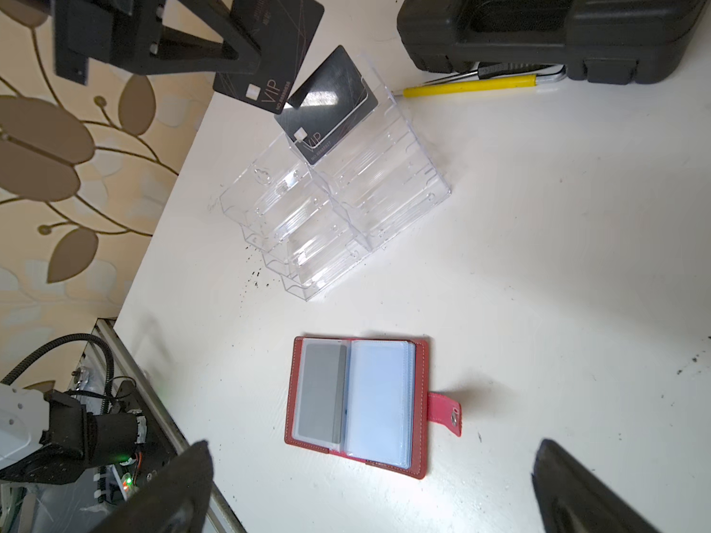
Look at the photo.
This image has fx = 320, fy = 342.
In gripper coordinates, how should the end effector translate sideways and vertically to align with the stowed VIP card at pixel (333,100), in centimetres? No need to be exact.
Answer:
3 centimetres to the left, then 9 centimetres up
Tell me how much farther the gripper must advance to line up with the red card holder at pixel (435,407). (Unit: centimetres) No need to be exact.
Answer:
13 centimetres
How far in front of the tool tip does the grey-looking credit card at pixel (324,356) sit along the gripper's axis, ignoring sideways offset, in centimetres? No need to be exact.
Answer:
20 centimetres
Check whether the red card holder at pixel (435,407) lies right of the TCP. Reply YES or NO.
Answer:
YES
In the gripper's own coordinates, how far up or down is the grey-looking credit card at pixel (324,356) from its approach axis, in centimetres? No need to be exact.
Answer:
12 centimetres down
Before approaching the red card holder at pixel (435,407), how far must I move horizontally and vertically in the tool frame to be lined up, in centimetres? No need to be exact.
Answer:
5 centimetres to the right, then 12 centimetres down
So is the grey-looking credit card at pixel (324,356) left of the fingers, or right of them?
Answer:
left
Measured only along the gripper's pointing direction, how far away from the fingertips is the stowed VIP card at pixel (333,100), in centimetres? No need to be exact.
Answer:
25 centimetres
